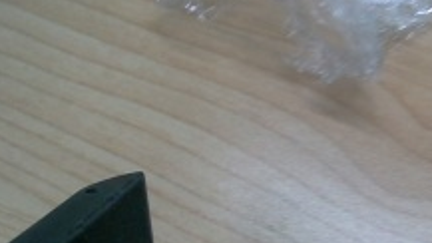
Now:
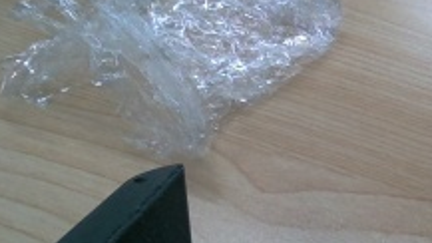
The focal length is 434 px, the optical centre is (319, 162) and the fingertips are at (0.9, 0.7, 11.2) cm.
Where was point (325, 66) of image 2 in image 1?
out of view
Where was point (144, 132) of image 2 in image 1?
[306, 54]
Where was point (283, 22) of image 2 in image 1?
out of view
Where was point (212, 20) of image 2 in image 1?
out of view
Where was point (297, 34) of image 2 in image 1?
out of view
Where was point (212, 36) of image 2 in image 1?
out of view
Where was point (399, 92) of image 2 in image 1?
out of view
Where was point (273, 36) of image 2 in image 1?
out of view
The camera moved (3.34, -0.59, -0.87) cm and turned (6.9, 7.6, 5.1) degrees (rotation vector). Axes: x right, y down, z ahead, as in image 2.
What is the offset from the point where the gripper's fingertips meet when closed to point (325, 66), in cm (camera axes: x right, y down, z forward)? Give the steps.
In image 1: out of view, so can't triangulate
Depth: about 17.5 cm
Right of the camera = (x - centre x) * depth / focal length = (325 - 319) * 17.5 / 434 = 0.2 cm
Down from the camera = (y - centre y) * depth / focal length = (66 - 162) * 17.5 / 434 = -3.9 cm
Offset = (right, down, depth) - fingertips = (0.2, -3.9, 17.5) - (0.9, 0.7, 11.2) = (-0.7, -4.6, 6.3) cm
If I closed now, would that point be between the fingertips? no
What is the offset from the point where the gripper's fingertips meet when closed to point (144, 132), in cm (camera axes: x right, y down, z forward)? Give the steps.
In image 1: (306, 54)
Lens distortion: small
Corrected for the turn = (306, 54) rotated by (-6.9, -7.6, -5.1) degrees = (242, 111)
Shift in x = 242 - 144 = 98 px
Pixels from centre = 242 - 319 = -77 px
Depth = (focal length * move right - pixels from centre * move ahead) / shift = (434 * 3.34 - (-77) * (-0.87)) / 98 = (1449.56 - 66.99) / 98 = 1382.57 / 98 = 14.1 cm
Right of the camera = (x - centre x) * depth / focal length = (144 - 319) * 14.1 / 434 = -5.7 cm
Down from the camera = (y - centre y) * depth / focal length = (132 - 162) * 14.1 / 434 = -1.0 cm
Offset = (right, down, depth) - fingertips = (-5.7, -1.0, 14.1) - (0.9, 0.7, 11.2) = (-6.6, -1.7, 2.9) cm
If I closed now, would that point be between the fingertips? no
